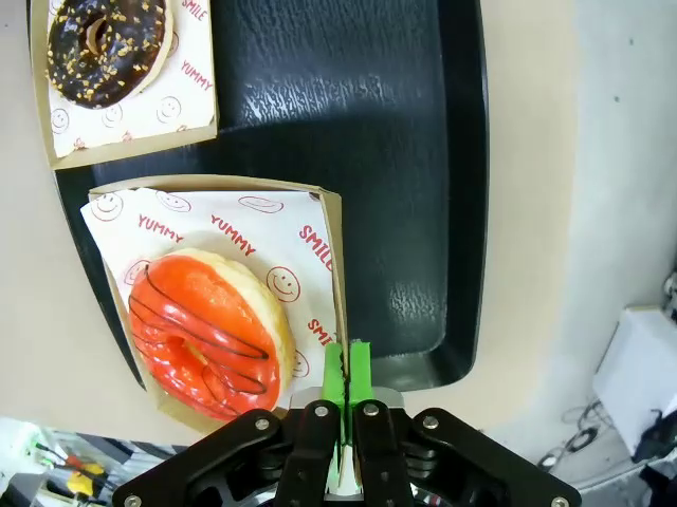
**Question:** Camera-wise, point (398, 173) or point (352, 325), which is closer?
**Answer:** point (398, 173)

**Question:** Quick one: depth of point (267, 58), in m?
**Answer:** roughly 0.207 metres

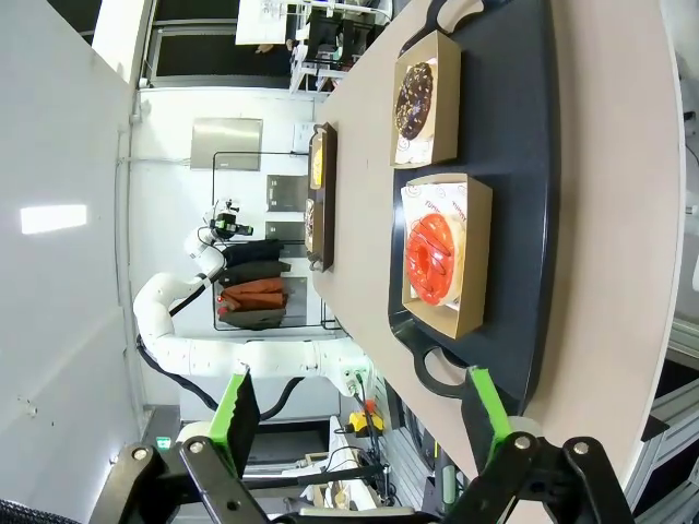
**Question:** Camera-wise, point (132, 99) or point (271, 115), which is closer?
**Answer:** point (132, 99)

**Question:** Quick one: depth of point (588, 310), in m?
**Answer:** roughly 0.238 metres

